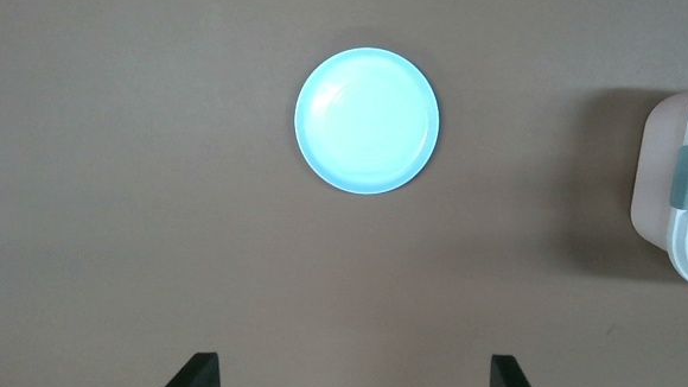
In reality, the light blue plate is 184 mm wide.
